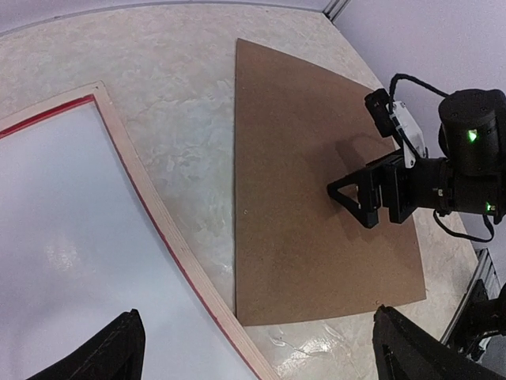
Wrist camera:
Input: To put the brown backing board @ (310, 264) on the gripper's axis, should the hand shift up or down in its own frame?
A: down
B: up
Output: A
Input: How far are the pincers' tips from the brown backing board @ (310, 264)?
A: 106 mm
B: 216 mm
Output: B
